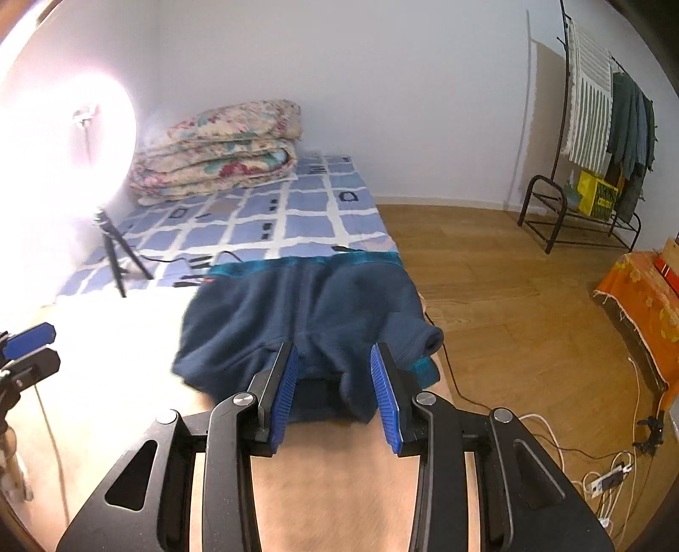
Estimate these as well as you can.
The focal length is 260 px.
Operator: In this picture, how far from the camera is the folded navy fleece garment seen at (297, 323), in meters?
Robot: 0.288
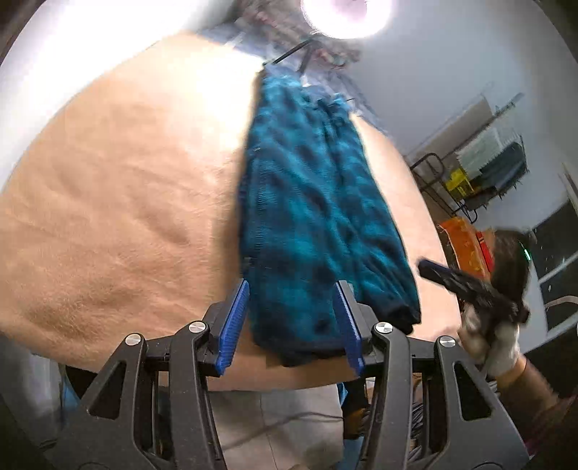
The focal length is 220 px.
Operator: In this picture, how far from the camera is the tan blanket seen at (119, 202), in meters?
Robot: 0.183
